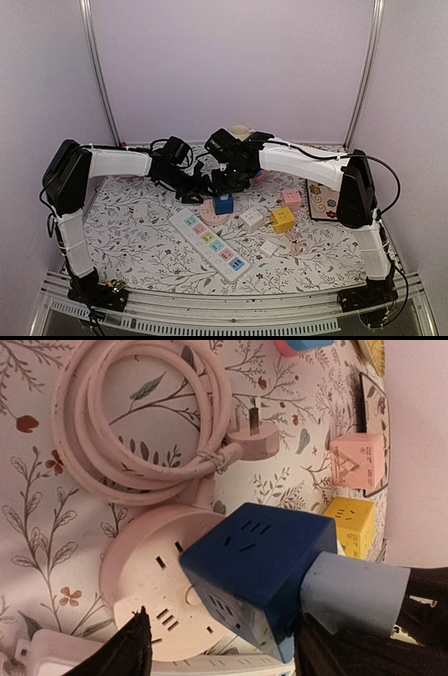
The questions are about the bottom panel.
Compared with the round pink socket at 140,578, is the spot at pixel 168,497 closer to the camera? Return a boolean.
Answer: false
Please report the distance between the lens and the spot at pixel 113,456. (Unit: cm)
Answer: 11.6cm
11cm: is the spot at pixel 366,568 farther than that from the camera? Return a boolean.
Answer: false
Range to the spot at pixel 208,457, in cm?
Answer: 14.2cm
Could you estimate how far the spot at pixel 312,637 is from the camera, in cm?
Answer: 7.2cm
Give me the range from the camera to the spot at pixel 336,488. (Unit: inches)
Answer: 11.8in
